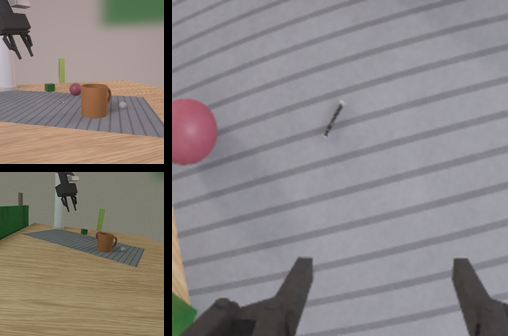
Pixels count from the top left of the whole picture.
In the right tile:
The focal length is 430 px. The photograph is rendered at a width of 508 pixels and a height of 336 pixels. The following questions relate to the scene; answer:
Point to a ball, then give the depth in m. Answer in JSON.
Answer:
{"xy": [184, 131], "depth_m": 0.325}

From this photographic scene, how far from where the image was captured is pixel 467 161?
0.313 meters

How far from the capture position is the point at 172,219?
0.378 m

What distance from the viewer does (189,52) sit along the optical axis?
0.399 meters

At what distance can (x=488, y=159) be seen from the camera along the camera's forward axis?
30.8 cm

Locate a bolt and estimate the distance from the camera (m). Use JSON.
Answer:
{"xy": [334, 116], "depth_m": 0.342}

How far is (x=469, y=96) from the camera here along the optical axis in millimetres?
319

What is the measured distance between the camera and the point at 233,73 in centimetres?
38.0

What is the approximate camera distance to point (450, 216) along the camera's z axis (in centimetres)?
31.1

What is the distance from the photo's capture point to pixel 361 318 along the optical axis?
0.318 metres
